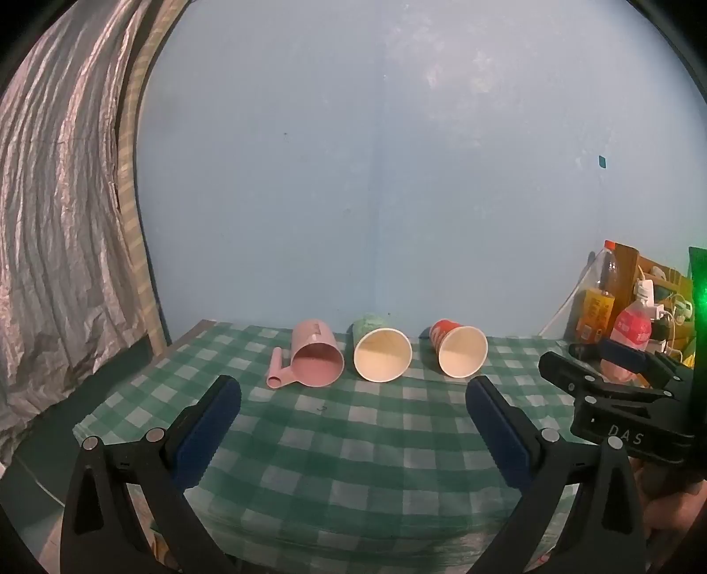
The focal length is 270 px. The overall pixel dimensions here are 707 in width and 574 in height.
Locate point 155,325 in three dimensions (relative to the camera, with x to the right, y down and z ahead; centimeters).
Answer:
(-43.8, 6.3, 49.0)

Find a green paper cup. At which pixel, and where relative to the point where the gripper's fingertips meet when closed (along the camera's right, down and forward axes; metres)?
(381, 352), offset (0.047, 0.054, 0.293)

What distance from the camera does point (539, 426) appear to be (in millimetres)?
280

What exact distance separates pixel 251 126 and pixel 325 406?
1.673ft

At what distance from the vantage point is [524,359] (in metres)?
0.464

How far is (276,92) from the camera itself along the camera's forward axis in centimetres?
40.2

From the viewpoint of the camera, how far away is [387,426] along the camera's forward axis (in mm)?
307

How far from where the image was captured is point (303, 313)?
54.7 centimetres

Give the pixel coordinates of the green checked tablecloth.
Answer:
(335, 442)

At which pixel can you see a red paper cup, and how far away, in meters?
[458, 350], 0.423 meters

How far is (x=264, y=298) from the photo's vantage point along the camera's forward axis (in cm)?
54.0

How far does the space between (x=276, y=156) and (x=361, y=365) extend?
1.317 ft

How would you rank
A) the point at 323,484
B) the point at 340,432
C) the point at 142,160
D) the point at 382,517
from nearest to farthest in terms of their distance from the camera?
1. the point at 382,517
2. the point at 323,484
3. the point at 340,432
4. the point at 142,160

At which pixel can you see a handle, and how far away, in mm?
(276,368), 379 mm

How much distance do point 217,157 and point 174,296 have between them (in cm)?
33.4

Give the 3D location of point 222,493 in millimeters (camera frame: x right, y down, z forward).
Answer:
(-124, 189, 188)

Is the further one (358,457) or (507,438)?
(358,457)

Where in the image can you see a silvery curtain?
(57,221)

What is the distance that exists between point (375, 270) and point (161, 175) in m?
0.528

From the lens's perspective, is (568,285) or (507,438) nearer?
(507,438)

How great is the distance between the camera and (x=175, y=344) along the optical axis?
434 millimetres

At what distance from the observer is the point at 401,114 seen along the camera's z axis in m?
0.412
